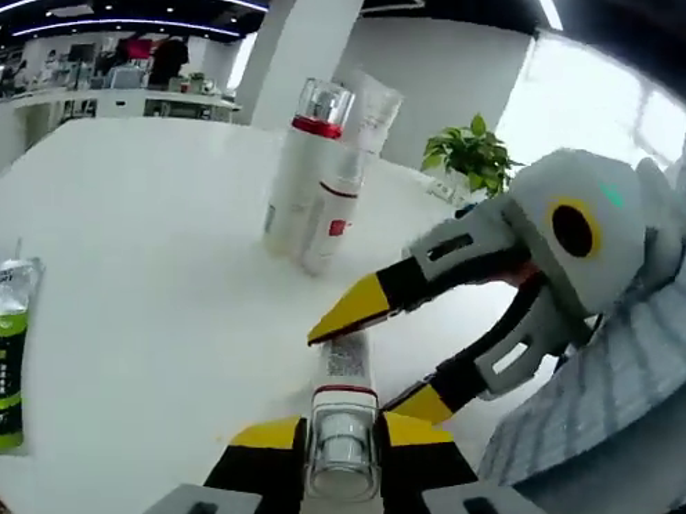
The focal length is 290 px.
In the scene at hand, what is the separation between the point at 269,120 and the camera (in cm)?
243.9

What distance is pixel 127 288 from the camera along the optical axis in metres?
0.160

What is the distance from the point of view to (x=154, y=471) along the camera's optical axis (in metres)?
0.079

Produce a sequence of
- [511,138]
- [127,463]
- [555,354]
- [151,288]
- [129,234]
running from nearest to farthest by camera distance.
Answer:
[127,463] → [555,354] → [151,288] → [129,234] → [511,138]

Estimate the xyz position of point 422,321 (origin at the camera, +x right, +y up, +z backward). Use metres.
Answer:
(0.075, -0.059, -0.263)

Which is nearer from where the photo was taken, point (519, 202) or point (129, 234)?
point (519, 202)

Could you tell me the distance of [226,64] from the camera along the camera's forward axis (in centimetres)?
426.0

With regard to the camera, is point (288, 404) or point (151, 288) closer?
point (288, 404)

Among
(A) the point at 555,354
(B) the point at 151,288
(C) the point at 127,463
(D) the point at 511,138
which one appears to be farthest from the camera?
(D) the point at 511,138

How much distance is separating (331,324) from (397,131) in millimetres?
2856

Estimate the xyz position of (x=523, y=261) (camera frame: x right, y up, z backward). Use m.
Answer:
(0.106, -0.001, -0.149)

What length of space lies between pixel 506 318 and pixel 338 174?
16.2cm

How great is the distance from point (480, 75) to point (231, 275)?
2.722m

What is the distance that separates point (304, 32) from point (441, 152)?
204.3 cm

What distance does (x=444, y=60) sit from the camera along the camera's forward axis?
219.6 cm

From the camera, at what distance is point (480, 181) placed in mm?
953

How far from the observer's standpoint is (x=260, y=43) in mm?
2240

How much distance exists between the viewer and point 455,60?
2.116 m

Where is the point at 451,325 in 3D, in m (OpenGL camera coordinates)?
(0.110, -0.067, -0.275)

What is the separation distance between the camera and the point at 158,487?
0.074 meters

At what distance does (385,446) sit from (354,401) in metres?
0.026

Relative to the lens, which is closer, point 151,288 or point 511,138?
point 151,288

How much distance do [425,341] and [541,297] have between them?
12.1 cm
